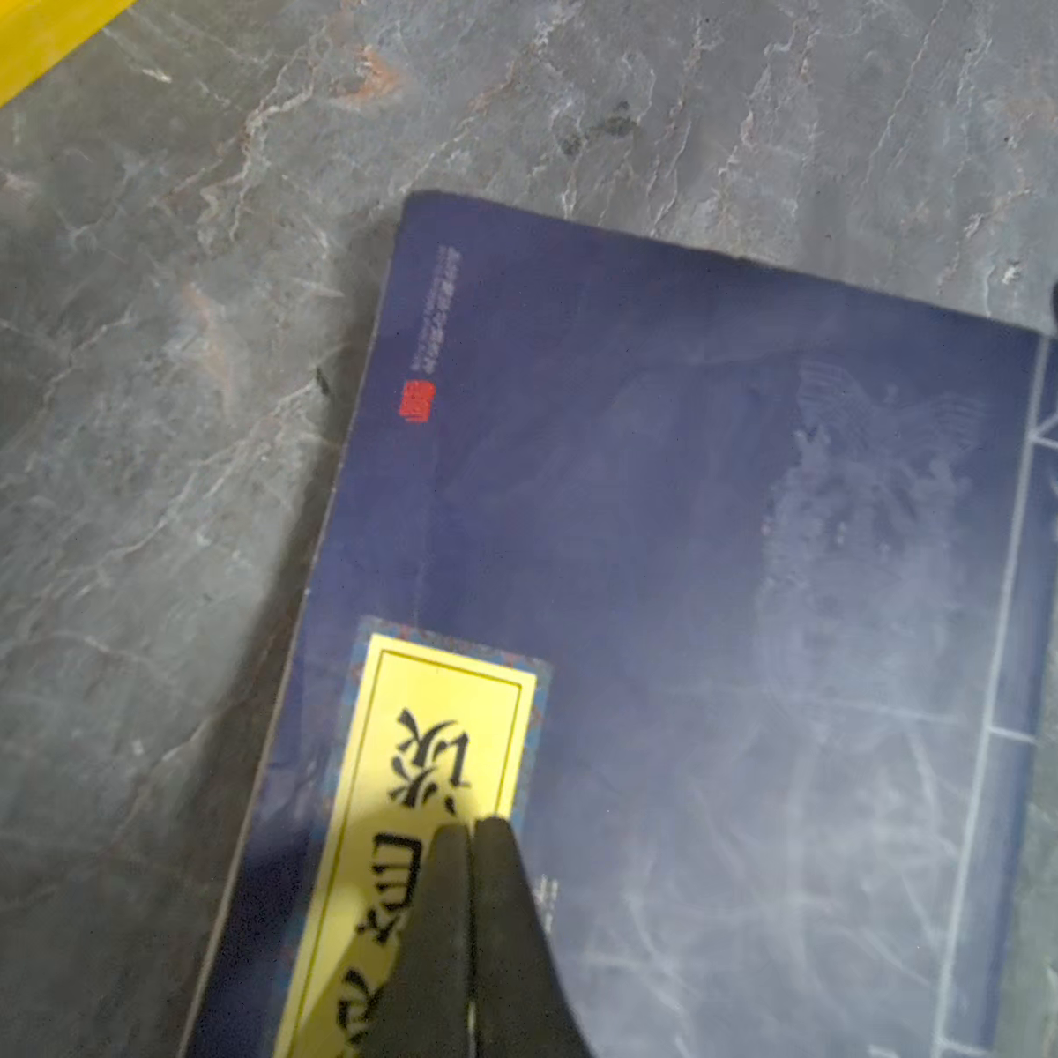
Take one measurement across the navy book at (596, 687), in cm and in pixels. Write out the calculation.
True span ≈ 12.6 cm
Endpoints: (300, 621), (1026, 783)
Apparent span = sqrt((1026 - 300)^2 + (783 - 621)^2) = 744 px
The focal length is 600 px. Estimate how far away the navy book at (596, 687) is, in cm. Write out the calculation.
Distance = focal length * true span / apparent span = 600 * 12.6 / 744 = 10.2 cm
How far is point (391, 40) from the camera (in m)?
0.149
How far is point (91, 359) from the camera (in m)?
0.113
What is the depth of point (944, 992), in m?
0.096
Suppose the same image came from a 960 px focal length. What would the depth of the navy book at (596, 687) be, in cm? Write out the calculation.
Distance = focal length * true span / apparent span = 960 * 12.6 / 744 = 16.3 cm
